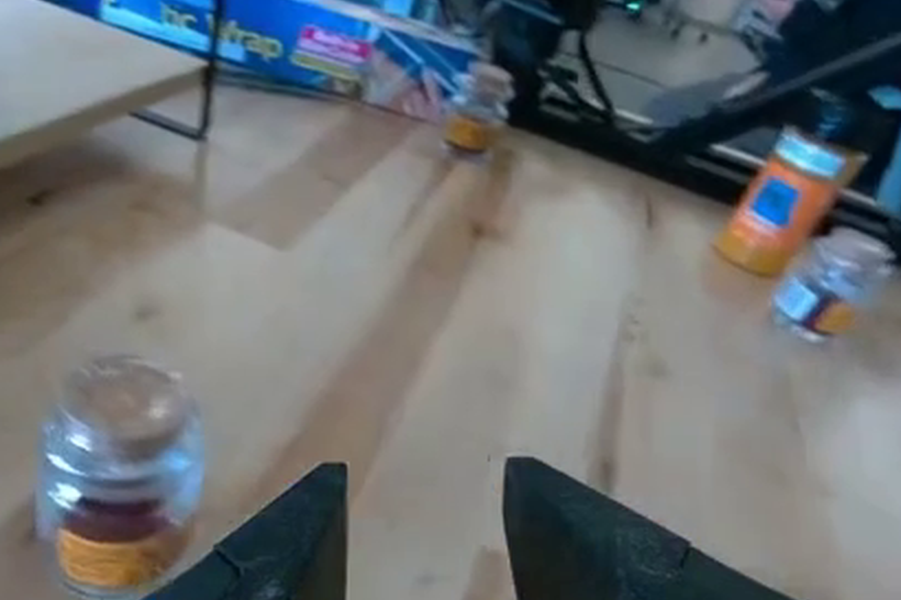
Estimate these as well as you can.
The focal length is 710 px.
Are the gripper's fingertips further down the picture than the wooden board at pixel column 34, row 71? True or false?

True

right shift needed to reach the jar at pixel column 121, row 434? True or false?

False

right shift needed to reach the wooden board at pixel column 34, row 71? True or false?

False

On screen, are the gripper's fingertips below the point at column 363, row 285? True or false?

True

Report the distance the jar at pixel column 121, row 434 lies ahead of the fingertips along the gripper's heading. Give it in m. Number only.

0.049

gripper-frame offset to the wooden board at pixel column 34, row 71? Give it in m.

0.167 to the left, 0.075 up, 0.275 forward

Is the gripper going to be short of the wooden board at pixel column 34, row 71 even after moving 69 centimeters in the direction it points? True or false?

False

